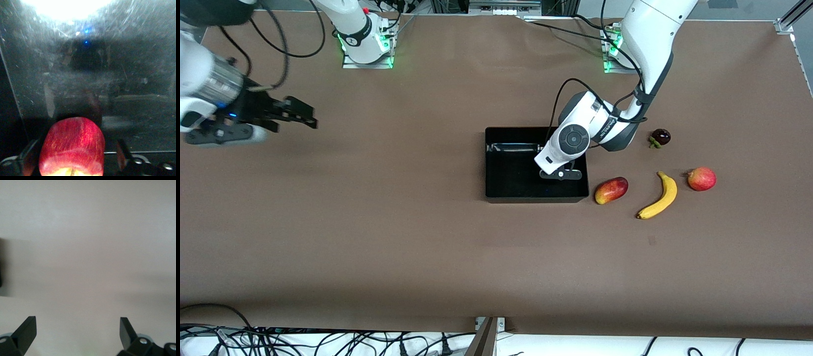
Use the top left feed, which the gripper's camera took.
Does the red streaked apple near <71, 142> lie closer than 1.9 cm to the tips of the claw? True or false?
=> false
